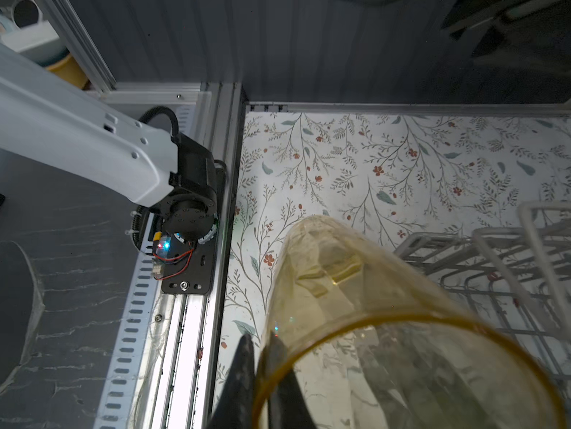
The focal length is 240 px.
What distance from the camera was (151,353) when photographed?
30.4 centimetres

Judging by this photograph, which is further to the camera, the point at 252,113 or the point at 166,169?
the point at 252,113

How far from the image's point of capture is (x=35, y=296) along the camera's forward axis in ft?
1.040

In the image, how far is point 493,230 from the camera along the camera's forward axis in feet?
1.011

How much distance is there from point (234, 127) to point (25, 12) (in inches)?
17.95

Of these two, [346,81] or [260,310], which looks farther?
[346,81]

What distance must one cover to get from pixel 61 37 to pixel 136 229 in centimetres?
36.5

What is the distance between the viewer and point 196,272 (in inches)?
13.38

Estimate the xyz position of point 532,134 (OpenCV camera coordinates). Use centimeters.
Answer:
(44.6, -13.7, 48.6)

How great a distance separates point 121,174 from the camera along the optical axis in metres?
0.211

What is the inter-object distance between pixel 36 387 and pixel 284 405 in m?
0.407

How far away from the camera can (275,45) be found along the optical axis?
44.3 centimetres

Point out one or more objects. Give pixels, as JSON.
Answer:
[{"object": "yellow cup", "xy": [360, 298]}]

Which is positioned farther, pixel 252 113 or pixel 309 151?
pixel 252 113

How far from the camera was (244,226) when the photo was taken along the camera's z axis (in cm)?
38.2

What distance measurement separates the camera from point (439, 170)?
44.4 centimetres

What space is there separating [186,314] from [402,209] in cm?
36.1

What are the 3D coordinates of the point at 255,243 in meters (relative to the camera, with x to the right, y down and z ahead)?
(-0.049, 0.041, 0.372)
